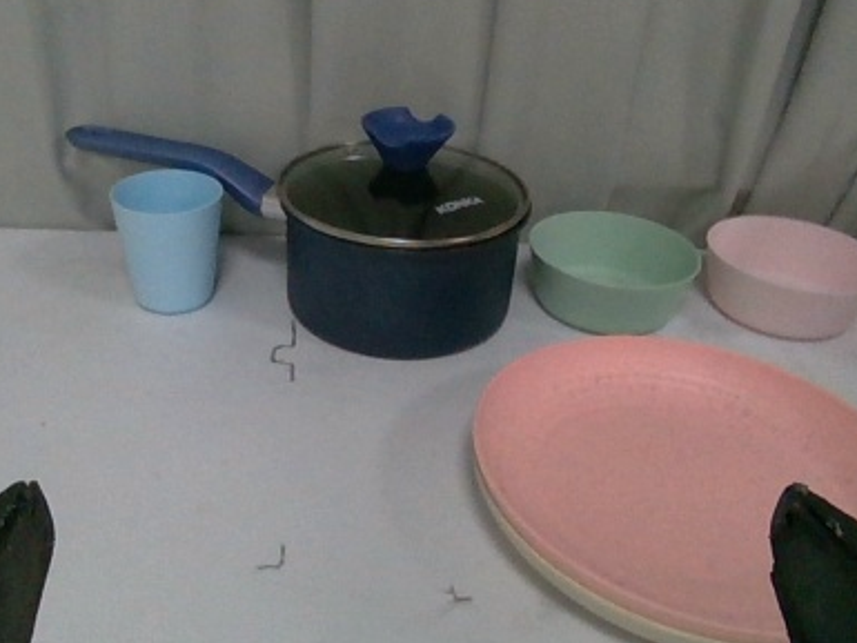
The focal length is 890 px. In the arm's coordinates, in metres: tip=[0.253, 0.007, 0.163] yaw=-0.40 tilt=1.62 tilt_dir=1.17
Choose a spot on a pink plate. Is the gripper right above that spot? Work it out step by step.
Pink plate: at (639, 457)
Where the gripper would land: below the image
Gap right in the image ≈ 0.184 m
Gap up in the image ≈ 0.315 m
Image right, in the arm's axes = (cos(yaw), sin(yaw)) = (cos(-0.40), sin(-0.40)) = (0.921, -0.389)
Image up, in the arm's axes = (-sin(yaw), cos(yaw)) = (0.389, 0.921)
Move = gap right * image right + gap up * image up = 0.184 * (0.921, -0.389) + 0.315 * (0.389, 0.921) = (0.292, 0.219) m
Goal = tip + move = (0.253, 0.007) + (0.292, 0.219) = (0.545, 0.226) m
Length of the move = sqrt(0.292^2 + 0.219^2) = 0.365 m
Lined up (within 0.02 m)? 0.365 >= 0.02, so no
